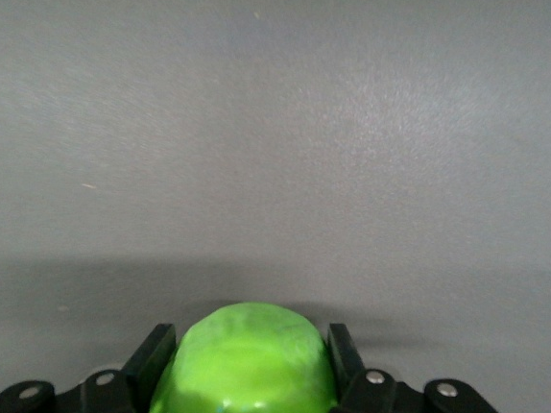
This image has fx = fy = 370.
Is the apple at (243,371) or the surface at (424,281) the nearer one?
The apple at (243,371)
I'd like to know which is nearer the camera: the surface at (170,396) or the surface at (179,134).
The surface at (170,396)
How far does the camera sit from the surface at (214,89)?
0.180 meters
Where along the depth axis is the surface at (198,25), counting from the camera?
0.180 meters
